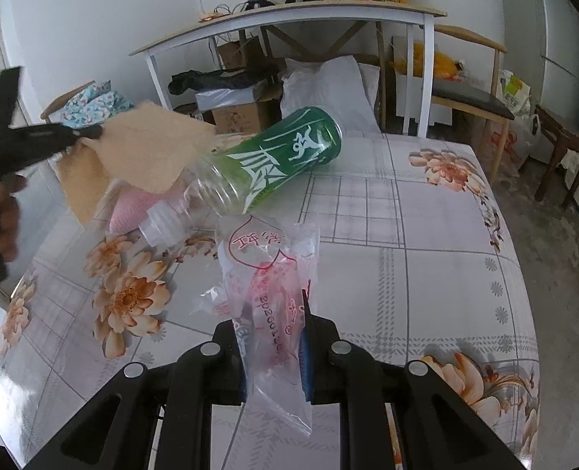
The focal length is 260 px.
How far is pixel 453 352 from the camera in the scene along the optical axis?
0.132m

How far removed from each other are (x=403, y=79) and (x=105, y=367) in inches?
67.81

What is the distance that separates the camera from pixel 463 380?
0.379ft

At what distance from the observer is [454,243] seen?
192mm

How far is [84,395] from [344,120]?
1410 mm

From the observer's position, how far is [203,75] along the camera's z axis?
3.105ft

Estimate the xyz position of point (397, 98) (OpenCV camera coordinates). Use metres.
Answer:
(0.660, -0.815, 1.274)

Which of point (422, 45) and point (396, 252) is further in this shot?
point (422, 45)

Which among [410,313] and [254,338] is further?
[410,313]

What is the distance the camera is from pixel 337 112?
47.75 inches

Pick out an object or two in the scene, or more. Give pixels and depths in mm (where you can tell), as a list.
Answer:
- clear plastic bag (272,280)
- cluttered desk (289,12)
- green-labelled bottle (276,156): 221 mm

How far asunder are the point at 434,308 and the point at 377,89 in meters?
1.318

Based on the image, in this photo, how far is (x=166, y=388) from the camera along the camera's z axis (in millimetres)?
59

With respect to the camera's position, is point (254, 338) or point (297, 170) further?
point (297, 170)

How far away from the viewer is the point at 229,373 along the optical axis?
2.69 inches

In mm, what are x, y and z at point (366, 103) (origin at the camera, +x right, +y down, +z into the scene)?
(410, -687, 1166)

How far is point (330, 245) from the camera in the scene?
210 millimetres

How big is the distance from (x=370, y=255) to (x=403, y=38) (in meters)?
1.990
